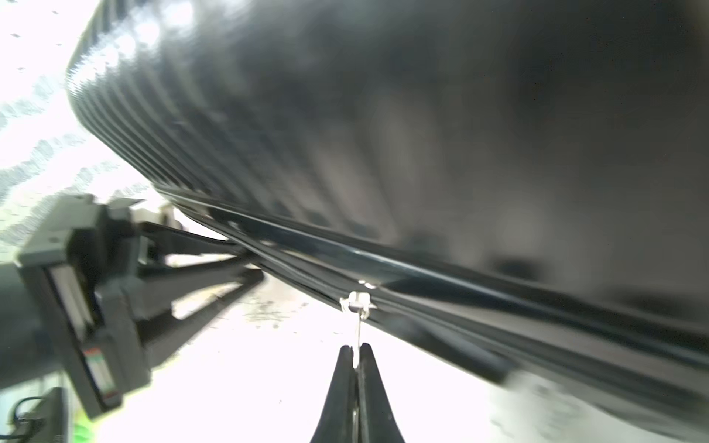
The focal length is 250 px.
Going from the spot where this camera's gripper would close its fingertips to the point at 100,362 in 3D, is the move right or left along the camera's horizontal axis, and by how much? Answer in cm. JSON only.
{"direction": "left", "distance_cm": 11.6}

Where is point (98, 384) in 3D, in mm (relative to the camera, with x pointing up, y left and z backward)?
(-73, 119, -117)

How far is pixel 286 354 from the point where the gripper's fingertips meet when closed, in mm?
156

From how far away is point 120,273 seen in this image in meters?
0.12

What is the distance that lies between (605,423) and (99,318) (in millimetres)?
252

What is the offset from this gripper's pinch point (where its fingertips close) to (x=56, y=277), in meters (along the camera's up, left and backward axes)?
(0.029, 0.117, -0.002)

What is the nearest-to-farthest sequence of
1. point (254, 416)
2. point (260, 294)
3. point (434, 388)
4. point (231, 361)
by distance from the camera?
point (434, 388) → point (254, 416) → point (231, 361) → point (260, 294)

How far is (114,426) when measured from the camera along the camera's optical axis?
25.8 centimetres

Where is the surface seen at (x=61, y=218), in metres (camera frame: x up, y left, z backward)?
(0.000, 0.141, -0.120)

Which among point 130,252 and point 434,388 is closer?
point 130,252

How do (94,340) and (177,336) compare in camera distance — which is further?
(177,336)

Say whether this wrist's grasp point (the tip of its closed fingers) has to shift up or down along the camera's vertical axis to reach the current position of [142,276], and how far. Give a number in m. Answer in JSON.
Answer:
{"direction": "up", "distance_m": 0.024}

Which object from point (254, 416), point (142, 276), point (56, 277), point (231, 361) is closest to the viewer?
point (56, 277)

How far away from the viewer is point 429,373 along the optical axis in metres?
0.17

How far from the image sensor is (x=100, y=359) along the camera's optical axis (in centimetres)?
11.4

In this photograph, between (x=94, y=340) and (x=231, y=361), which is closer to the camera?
(x=94, y=340)

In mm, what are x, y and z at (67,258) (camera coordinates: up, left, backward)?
(-15, 115, -100)

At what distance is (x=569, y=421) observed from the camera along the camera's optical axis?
13.4cm

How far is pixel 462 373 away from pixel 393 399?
51 mm

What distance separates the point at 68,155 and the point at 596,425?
0.70 m

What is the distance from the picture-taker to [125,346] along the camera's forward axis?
4.64 inches

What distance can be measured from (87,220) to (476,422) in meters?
0.24

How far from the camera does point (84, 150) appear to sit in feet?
1.40

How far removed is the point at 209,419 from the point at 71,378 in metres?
0.15

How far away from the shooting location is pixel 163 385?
10.29 inches

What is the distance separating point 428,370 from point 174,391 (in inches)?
10.03

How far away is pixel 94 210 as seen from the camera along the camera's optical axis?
13.1cm
